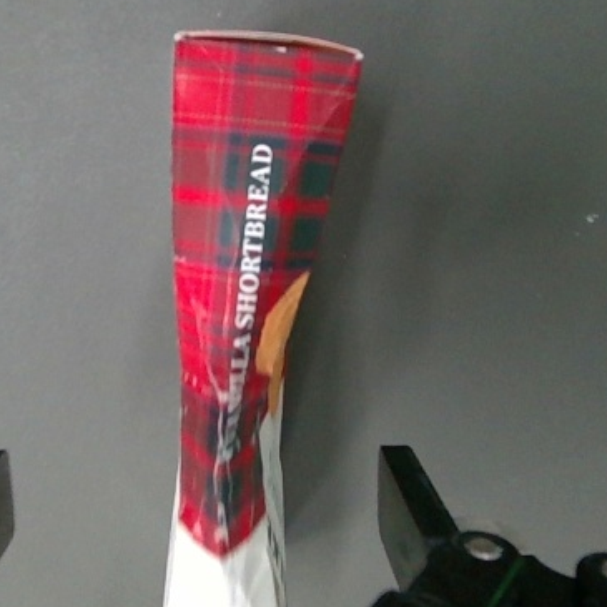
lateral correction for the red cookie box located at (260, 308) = Right.
